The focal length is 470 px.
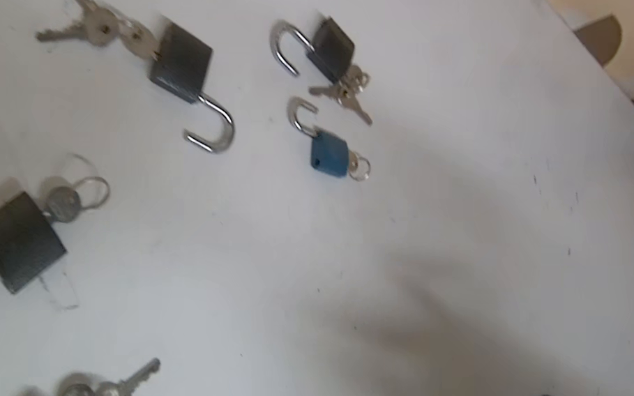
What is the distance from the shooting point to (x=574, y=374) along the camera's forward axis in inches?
22.22

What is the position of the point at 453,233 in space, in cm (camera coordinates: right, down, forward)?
(10.6, 2.8, 43.7)

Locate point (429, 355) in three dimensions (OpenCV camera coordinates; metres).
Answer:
(0.079, 0.111, 0.392)

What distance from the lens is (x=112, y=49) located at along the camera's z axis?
0.222 m

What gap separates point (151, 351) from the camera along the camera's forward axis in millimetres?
222

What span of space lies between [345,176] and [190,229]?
4.92 inches

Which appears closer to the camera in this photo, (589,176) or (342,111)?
(342,111)

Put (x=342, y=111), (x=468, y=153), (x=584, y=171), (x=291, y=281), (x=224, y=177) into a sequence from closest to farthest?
1. (x=224, y=177)
2. (x=291, y=281)
3. (x=342, y=111)
4. (x=468, y=153)
5. (x=584, y=171)

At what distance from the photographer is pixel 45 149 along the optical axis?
0.192 m

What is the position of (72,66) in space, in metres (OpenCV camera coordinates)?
(-0.118, -0.061, 0.205)

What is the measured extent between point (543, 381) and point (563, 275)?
0.367ft

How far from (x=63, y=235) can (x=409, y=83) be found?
307 millimetres

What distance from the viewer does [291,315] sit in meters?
0.294

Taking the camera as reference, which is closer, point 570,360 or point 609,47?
point 570,360

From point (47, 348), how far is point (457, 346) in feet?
1.077

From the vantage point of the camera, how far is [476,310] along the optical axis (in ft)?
1.471

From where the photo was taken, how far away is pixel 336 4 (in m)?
0.361

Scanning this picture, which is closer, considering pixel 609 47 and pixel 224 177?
pixel 224 177

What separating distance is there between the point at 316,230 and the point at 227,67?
114 mm

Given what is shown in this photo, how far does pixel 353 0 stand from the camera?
1.238ft

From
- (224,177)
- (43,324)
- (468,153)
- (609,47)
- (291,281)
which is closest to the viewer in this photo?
(43,324)

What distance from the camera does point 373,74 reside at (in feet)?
1.257
